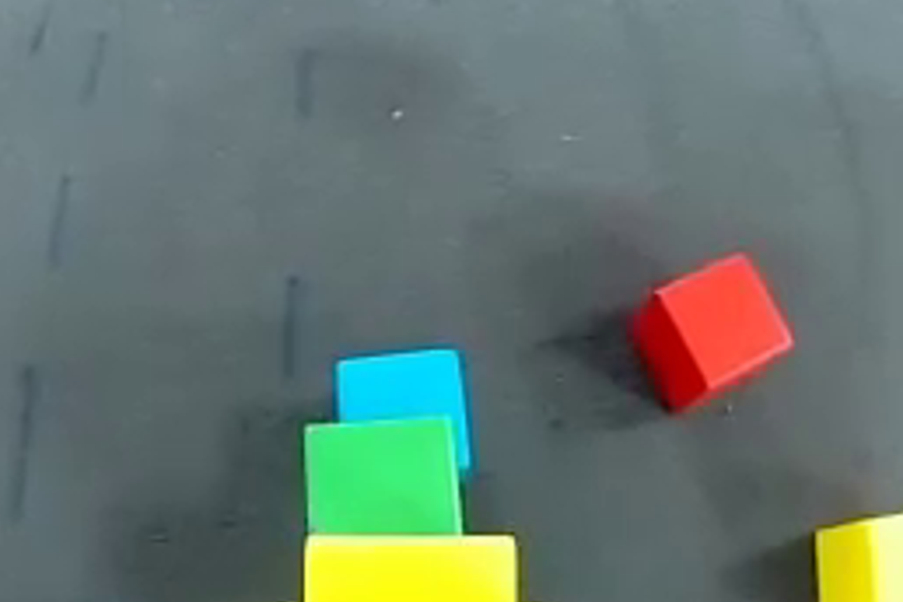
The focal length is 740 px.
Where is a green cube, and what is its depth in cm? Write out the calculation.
Position in the image: (379, 477)
Endpoints: (306, 475), (456, 475)
Apparent span = 456 - 306 = 150 px
Real span ≈ 2.9 cm
Distance = focal length · real span / apparent span = 740 · 2.9 / 150 = 14.3 cm
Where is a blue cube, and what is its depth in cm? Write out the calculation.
Position in the image: (400, 383)
Endpoints: (337, 411), (467, 411)
Apparent span = 467 - 337 = 130 px
Real span ≈ 3.1 cm
Distance = focal length · real span / apparent span = 740 · 3.1 / 130 = 17.6 cm
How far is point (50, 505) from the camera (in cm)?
19.8
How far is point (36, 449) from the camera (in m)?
0.203
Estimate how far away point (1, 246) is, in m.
0.227
